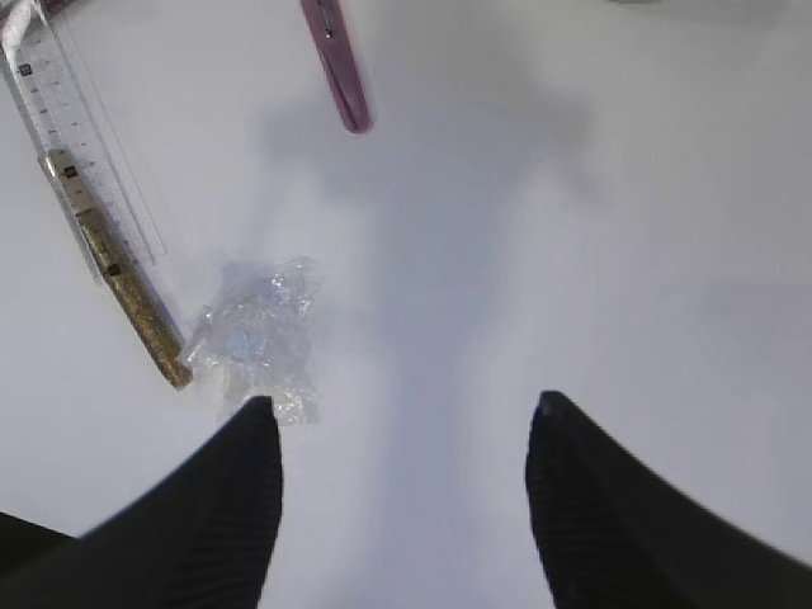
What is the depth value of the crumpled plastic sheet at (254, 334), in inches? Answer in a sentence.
The depth of the crumpled plastic sheet at (254, 334) is 12.8 inches.
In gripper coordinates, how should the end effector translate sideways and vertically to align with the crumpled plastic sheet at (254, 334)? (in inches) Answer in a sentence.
Aligning the claw with the crumpled plastic sheet at (254, 334) in the gripper's frame takes 2.9 inches to the left and 3.4 inches down.
